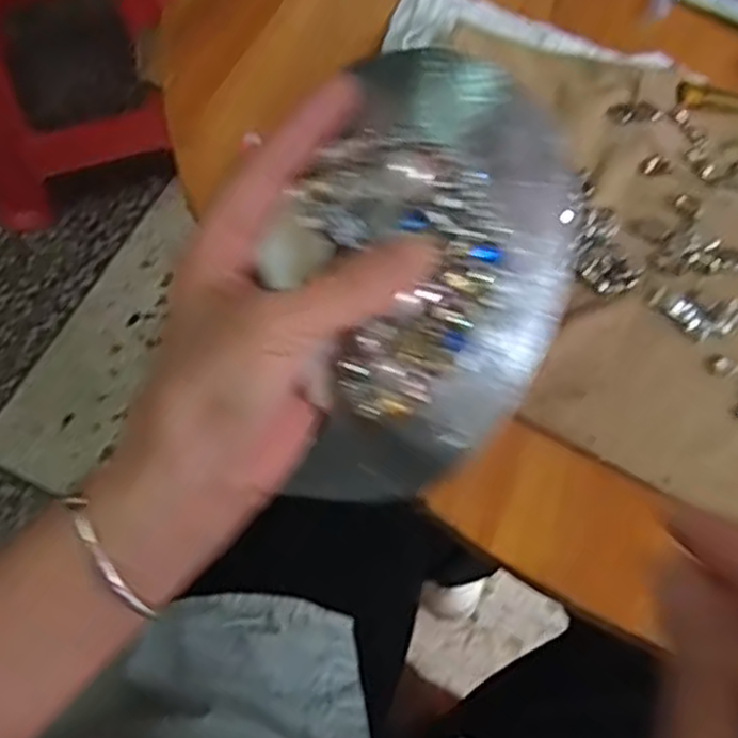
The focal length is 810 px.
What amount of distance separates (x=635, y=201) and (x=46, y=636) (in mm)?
399

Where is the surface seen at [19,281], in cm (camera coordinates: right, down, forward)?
(-55.8, -14.1, 129.6)

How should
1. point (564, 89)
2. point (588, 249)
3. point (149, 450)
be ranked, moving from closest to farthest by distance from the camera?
point (149, 450), point (588, 249), point (564, 89)

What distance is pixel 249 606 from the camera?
0.515 m

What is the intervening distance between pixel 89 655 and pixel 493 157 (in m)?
0.230

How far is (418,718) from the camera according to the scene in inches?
23.03

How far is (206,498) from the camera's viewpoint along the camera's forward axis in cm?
26.6

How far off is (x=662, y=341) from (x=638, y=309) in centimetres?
2.3

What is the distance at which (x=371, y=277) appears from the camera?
272 mm

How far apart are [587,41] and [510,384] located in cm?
37.4

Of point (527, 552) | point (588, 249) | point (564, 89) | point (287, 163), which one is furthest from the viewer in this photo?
point (564, 89)

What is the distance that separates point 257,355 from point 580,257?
0.919 ft

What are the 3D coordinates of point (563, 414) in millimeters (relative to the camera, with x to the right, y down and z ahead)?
(105, 24, 438)

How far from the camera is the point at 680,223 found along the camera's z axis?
48.8cm

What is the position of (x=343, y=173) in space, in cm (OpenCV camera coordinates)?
(-0.9, -6.8, 28.1)

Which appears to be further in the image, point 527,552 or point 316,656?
point 316,656

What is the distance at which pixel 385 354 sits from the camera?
0.968ft

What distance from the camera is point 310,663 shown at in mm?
492

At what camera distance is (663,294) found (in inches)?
18.47

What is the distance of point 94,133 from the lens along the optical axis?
1292 millimetres

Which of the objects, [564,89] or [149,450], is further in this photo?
[564,89]

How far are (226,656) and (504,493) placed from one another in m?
0.197
